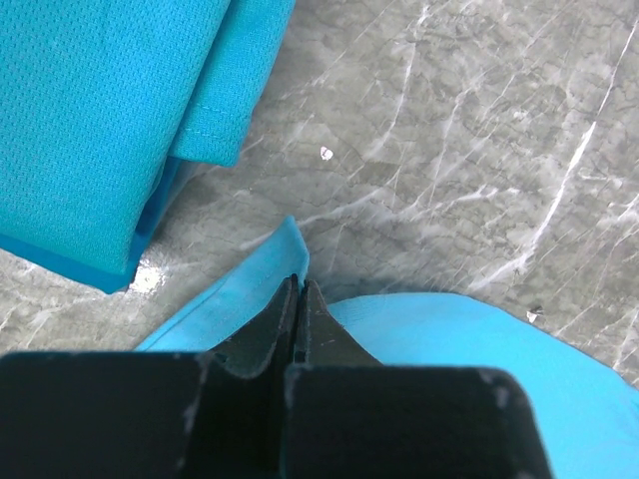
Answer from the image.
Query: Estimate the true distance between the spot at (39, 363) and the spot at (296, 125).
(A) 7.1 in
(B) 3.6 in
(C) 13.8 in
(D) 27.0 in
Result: A
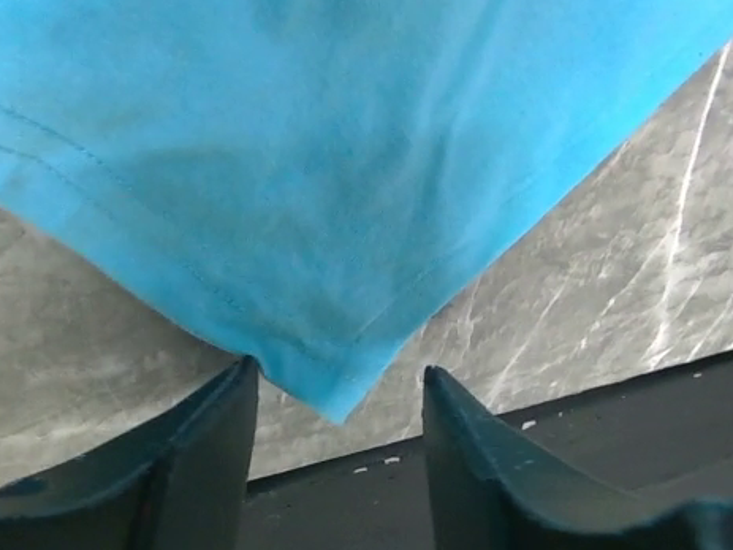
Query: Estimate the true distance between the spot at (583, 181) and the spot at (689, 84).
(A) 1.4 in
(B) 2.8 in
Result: A
